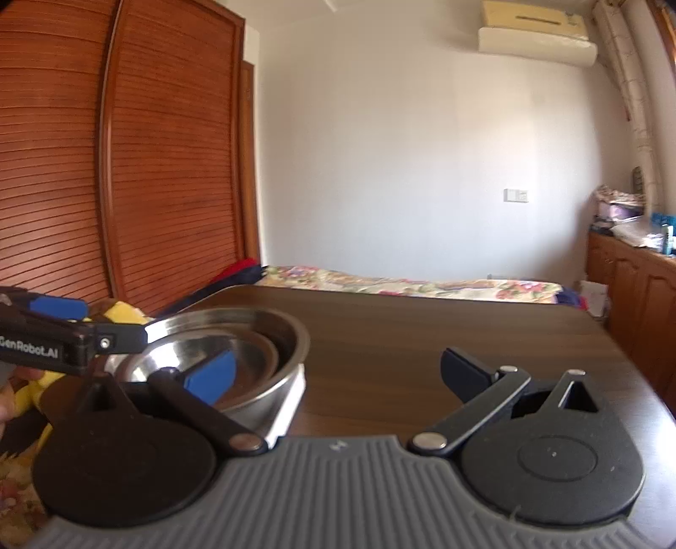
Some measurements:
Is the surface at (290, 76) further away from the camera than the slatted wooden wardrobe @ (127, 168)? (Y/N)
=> Y
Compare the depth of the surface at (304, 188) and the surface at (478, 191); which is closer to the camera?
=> surface at (478, 191)
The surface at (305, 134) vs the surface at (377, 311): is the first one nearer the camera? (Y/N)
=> N
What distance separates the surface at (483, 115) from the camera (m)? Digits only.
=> 1.7
